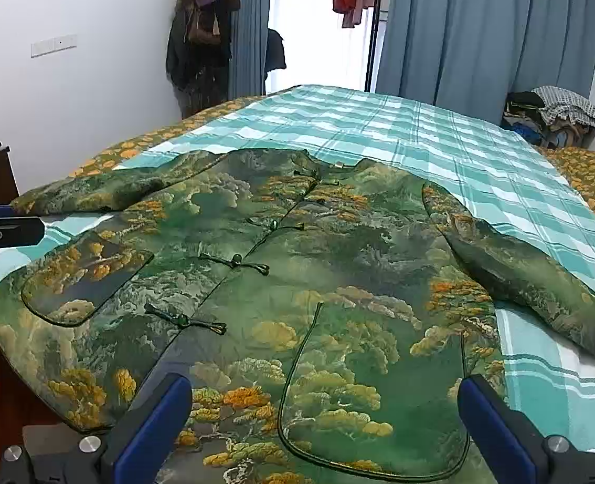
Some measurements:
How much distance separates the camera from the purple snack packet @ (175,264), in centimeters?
purple snack packet not visible
Given 41 cm, is the spot at pixel (382,296) nearer the camera than that? Answer yes or no.
yes
Estimate the distance from the camera to the spot at pixel (201,299). Measure in centimeters.
28.7 cm
